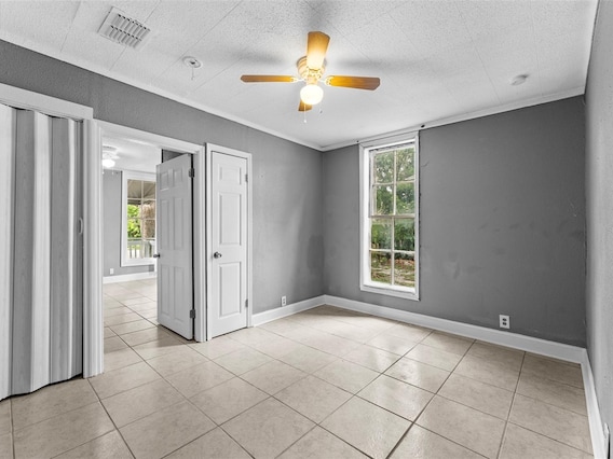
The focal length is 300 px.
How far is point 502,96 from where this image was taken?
3.07 m

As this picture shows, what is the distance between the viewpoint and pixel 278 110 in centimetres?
342

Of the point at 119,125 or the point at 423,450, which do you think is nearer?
the point at 423,450

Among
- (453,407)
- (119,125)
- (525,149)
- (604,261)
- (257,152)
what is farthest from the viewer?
(257,152)

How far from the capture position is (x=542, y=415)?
2039mm

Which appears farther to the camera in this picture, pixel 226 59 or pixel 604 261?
pixel 226 59

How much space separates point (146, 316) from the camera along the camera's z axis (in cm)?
424

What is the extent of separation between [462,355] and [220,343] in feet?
8.24

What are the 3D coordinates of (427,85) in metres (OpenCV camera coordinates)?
(1.15, -1.36, 2.85)

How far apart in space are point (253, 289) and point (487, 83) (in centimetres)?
339

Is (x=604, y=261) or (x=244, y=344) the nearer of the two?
(x=604, y=261)

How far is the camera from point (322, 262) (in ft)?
16.4

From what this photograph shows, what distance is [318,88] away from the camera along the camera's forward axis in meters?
2.13

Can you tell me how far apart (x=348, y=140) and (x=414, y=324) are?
9.23 feet

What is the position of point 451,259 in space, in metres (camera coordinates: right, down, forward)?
(1.76, 0.36, 3.66)

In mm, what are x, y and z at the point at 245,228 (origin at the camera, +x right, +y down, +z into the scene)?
(-780, -9, 3780)

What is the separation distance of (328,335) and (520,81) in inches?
126

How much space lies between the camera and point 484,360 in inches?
114

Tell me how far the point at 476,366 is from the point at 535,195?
1820 millimetres

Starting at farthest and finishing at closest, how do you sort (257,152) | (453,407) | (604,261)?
(257,152) > (453,407) > (604,261)

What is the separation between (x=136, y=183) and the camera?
7315 millimetres

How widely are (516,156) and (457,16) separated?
1.90 meters

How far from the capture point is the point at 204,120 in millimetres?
3357
